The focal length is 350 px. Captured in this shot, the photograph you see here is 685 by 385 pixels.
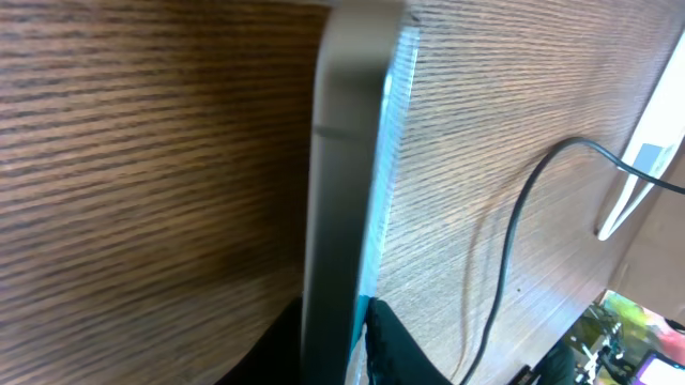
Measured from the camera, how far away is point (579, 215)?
1.030 ft

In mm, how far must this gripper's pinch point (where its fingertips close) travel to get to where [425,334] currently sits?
123

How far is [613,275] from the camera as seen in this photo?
27.44 inches

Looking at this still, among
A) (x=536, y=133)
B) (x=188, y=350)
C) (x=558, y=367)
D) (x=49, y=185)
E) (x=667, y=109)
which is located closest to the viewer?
(x=49, y=185)

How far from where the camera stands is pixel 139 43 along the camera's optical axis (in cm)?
6.2

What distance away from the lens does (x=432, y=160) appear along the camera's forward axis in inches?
5.23

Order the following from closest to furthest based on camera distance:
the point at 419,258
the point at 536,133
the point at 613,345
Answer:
the point at 419,258 → the point at 536,133 → the point at 613,345

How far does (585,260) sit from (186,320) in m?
0.486

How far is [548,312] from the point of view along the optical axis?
0.424 metres

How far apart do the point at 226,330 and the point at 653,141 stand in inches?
14.43

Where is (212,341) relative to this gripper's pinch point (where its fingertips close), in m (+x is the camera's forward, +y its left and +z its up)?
(0.005, 0.037, -0.009)

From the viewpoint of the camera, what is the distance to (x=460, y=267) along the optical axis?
0.191 metres

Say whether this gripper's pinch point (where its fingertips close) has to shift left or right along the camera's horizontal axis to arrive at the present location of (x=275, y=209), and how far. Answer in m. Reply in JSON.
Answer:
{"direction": "left", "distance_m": 0.018}

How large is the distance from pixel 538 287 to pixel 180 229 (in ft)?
1.142

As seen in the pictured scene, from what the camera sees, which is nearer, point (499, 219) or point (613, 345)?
point (499, 219)

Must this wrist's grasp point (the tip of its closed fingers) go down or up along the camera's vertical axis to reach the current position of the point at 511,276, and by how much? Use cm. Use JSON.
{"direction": "down", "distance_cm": 2.8}

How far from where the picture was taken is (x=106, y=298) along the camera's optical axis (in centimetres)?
7.6

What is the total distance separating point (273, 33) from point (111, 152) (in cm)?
4.1

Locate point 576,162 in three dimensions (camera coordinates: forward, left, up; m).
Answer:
(0.245, -0.166, 0.023)

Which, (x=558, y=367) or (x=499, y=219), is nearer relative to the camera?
(x=499, y=219)

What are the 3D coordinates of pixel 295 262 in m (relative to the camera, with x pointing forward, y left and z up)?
(0.108, 0.015, -0.021)

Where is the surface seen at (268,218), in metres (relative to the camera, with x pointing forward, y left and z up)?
(0.095, 0.021, -0.007)

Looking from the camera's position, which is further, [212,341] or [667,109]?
[667,109]

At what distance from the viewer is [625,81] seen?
9.57 inches

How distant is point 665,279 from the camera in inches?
25.13

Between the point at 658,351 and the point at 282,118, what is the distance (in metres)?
2.481

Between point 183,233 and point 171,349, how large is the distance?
35 mm
